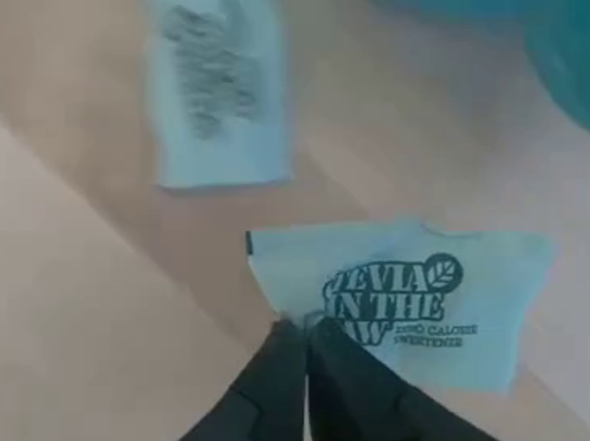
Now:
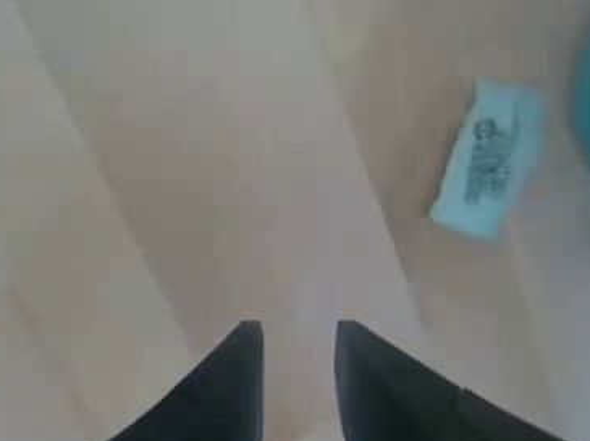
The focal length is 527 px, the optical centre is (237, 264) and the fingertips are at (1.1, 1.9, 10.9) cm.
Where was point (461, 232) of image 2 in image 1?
[229, 186]
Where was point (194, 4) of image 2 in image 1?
out of view
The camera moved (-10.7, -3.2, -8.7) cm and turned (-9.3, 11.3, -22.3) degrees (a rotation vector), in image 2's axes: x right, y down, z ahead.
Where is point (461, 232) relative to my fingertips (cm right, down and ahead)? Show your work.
Same point in image 1: (229, 186)
Lens distortion: small
With the camera's turn undone = (229, 186) rotated by (9.3, -11.3, 22.3) degrees = (173, 78)
Disparity in x = 173 - 461 = -288 px
Pixels from centre = 173 - 237 = -64 px
Depth = (focal length * move right - pixels from centre * move ahead) / disparity = (527 * (-10.7) - (-64) * (-8.7)) / (-288) = (-5638.9 - 556.8) / (-288) = -6195.7 / (-288) = 21.5 cm
Right of the camera = (x - centre x) * depth / focal length = (461 - 237) * 21.5 / 527 = 9.1 cm
Down from the camera = (y - centre y) * depth / focal length = (232 - 264) * 21.5 / 527 = -1.3 cm
From the fingertips = (right, down, depth) - fingertips = (9.1, -1.3, 21.5) - (1.1, 1.9, 10.9) = (8.0, -3.2, 10.6) cm
Is that point where the fingertips would close? no
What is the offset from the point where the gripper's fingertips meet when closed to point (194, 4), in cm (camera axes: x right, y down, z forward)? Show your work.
Same point in image 1: out of view, so can't triangulate
Depth ~ 18.0 cm
Right of the camera = (x - centre x) * depth / focal length = (194 - 237) * 18.0 / 527 = -1.5 cm
Down from the camera = (y - centre y) * depth / focal length = (4 - 264) * 18.0 / 527 = -8.9 cm
From the fingertips = (right, down, depth) - fingertips = (-1.5, -8.9, 18.0) - (1.1, 1.9, 10.9) = (-2.6, -10.8, 7.1) cm
Is that point where the fingertips would close? no
